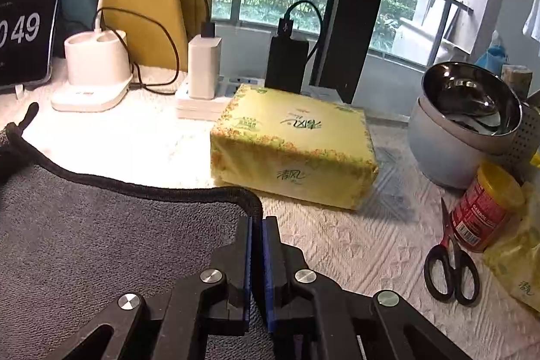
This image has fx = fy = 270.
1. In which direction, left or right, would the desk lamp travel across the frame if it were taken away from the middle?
left
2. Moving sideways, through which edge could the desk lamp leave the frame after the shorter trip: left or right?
left
